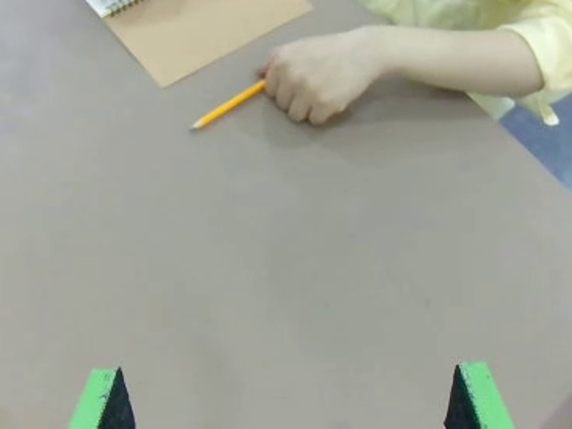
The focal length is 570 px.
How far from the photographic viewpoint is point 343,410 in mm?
436

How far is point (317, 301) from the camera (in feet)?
1.56

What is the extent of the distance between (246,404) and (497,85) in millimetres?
388

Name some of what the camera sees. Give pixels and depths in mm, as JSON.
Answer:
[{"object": "spiral notebook", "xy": [209, 10], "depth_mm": 628}, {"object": "orange pencil", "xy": [224, 105], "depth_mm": 557}]

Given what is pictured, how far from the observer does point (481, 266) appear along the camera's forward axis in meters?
0.50

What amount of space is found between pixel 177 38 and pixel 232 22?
0.07 metres

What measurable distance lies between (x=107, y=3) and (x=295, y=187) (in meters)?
0.33

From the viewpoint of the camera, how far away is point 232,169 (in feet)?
1.75

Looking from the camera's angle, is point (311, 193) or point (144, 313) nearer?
point (144, 313)

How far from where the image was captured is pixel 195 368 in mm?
446

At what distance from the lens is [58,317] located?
45.8cm

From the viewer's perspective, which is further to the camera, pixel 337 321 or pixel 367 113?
pixel 367 113

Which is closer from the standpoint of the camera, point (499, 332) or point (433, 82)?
point (499, 332)

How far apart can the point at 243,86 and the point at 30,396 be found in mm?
363

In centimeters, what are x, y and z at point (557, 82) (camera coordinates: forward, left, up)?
(54.1, -28.4, 14.0)

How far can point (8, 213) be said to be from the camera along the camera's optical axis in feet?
1.64

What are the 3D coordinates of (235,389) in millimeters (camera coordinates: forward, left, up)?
(440, 40, -140)

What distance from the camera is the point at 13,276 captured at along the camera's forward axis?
47.2 cm
